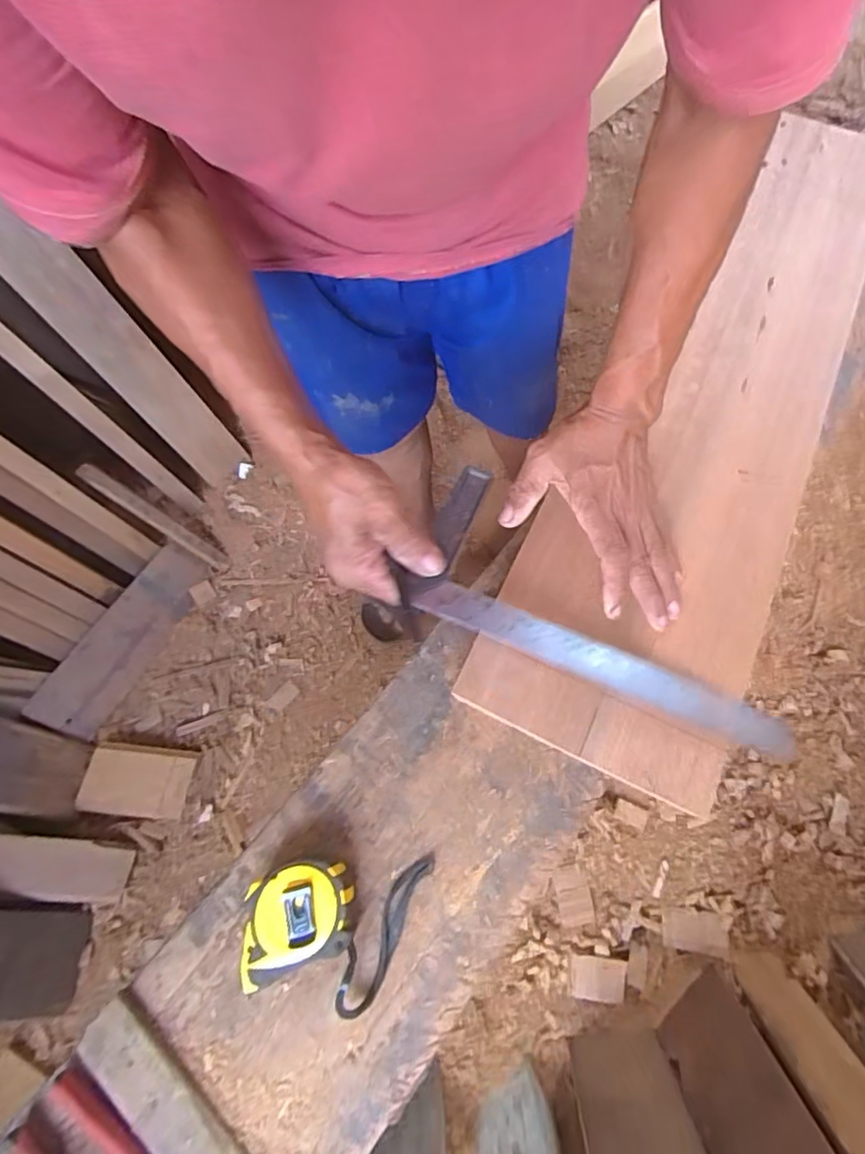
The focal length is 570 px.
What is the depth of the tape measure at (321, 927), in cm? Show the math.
Opposite edges: (243, 993), (432, 854)
True size ≈ 15.8 cm
Apparent size = √((432 - 243)² + (993 - 854)²) = 235 px
Depth = focal length · true size / apparent size = 570 · 15.8 / 235 = 38.3 cm
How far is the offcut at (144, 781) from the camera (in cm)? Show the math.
Opposite edges: (84, 776), (189, 789)
True size ≈ 17.7 cm
Apparent size = √((189 - 84)² + (789 - 776)²) = 106 px
Depth = focal length · true size / apparent size = 570 · 17.7 / 106 = 95.2 cm
